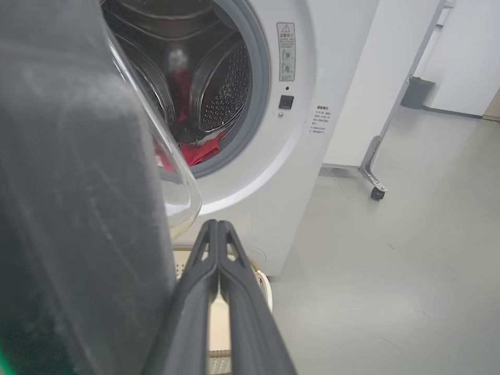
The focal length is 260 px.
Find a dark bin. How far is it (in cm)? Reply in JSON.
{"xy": [420, 86], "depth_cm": 218.9}
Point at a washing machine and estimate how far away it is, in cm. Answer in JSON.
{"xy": [258, 89], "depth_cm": 35.2}
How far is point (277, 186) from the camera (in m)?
0.445
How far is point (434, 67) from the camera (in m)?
2.121
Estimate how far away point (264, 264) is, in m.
0.571
